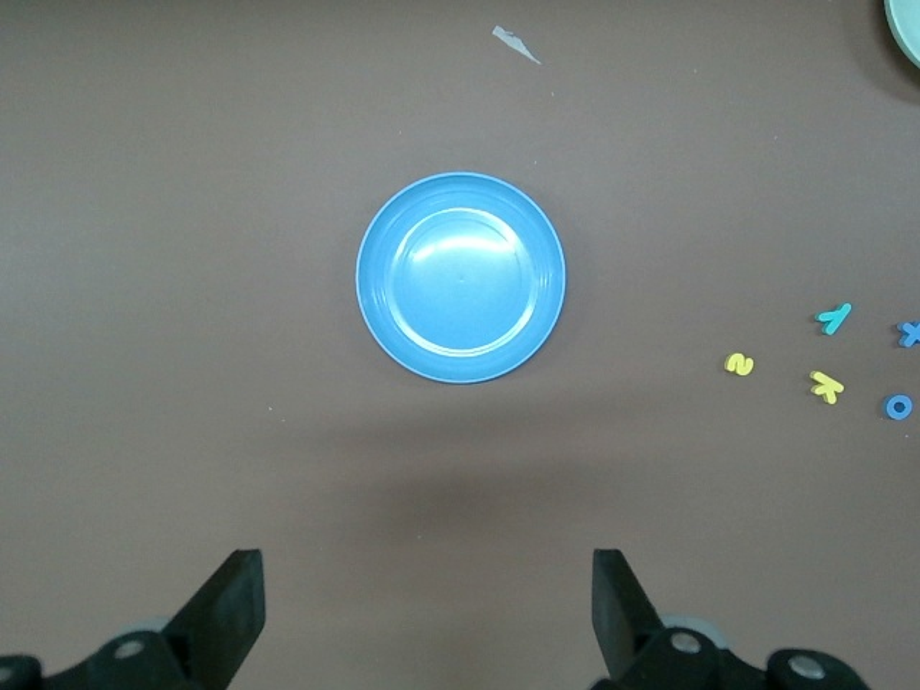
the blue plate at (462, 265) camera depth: 540mm
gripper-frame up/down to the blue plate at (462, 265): 112mm up
